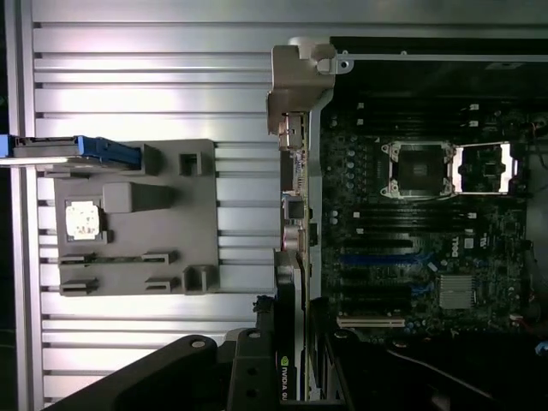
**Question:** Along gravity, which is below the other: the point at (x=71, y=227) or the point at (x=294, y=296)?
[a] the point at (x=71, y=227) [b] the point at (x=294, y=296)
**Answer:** a

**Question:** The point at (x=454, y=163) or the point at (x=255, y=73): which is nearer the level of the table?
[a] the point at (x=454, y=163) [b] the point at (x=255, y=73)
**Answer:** b

